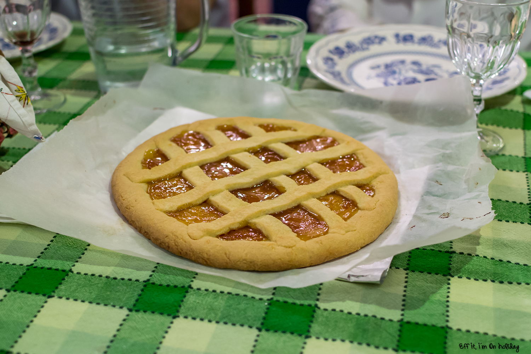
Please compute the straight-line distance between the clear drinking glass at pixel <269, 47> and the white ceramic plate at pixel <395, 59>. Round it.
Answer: 17 cm
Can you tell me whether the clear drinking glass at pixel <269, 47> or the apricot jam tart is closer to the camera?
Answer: the apricot jam tart
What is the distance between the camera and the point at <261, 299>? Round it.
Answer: 49 cm
